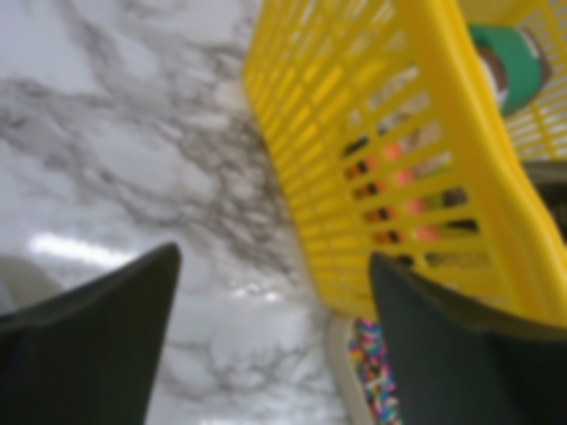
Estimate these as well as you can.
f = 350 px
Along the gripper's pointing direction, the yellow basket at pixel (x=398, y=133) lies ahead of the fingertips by 0.059m.
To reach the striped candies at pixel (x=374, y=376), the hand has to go right.
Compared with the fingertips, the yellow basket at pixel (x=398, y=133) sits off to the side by 0.062m to the right.
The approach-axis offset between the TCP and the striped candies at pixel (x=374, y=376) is 0.013m.
